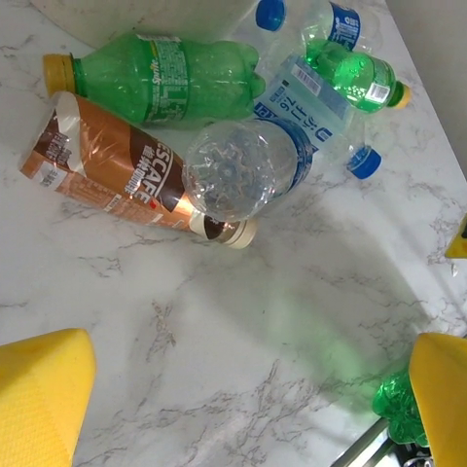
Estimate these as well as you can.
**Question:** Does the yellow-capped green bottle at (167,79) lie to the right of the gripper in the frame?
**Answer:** No

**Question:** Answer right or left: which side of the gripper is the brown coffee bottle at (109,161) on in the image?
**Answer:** Left

